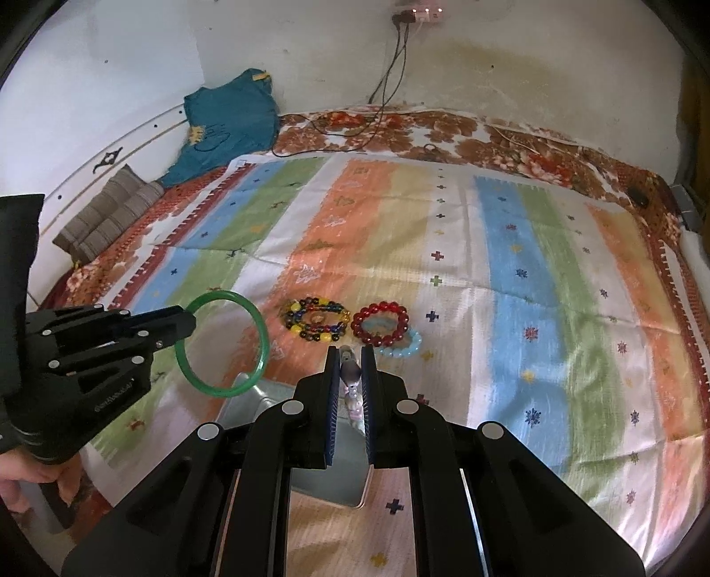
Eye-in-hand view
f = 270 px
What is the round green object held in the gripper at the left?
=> It is a green ring that looks like a bangle.
Quick one: the spot located at column 226, row 124 or the spot at pixel column 122, row 268, which is farther out from the camera?
=> The spot located at column 226, row 124
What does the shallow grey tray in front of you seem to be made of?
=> It seems to be made of metal or a smooth grey plastic.
The spot at pixel column 384, row 489 and the spot at pixel column 313, row 94: which of them is farther from the lens?
=> The spot at pixel column 313, row 94
Does the tray located at column 262, row 400 lie beyond 10 centimetres of the camera? Reply YES or NO.
=> YES
What is the depth value of the spot at pixel column 288, row 179?
=> About 62.0 centimetres
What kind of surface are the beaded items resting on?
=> They are on a bed or similar flat surface covered with a multicoloured striped cloth.
